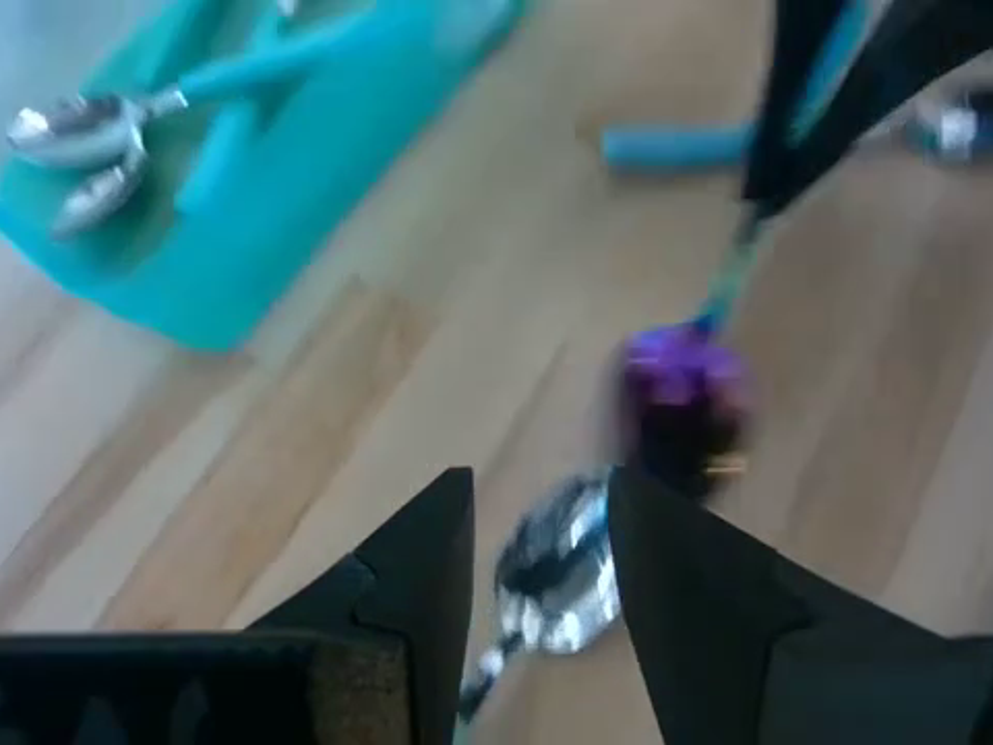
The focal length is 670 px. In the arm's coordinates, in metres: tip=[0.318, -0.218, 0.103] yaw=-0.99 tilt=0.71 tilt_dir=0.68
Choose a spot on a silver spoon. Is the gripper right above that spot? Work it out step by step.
Silver spoon: pixel (557, 570)
Going straight down, the gripper lands at: (544, 564)
Offset right in the image ≈ 0.004 m
Offset up in the image ≈ -0.001 m
Image right, in the arm's axes = (cos(yaw), sin(yaw)) = (cos(-0.99), sin(-0.99)) = (0.549, -0.836)
Image up, in the arm's axes = (-sin(yaw), cos(yaw)) = (0.836, 0.549)
Move = offset right * image right + offset up * image up = 0.004 * (0.549, -0.836) + (-0.001) * (0.836, 0.549) = (0.001, -0.004) m
Goal = tip + move = (0.318, -0.218) + (0.001, -0.004) = (0.319, -0.222) m
Distance to move = sqrt(0.001^2 + (-0.004)^2) = 0.004 m
Lined up (within 0.02 m)? 0.004 < 0.02, so yes
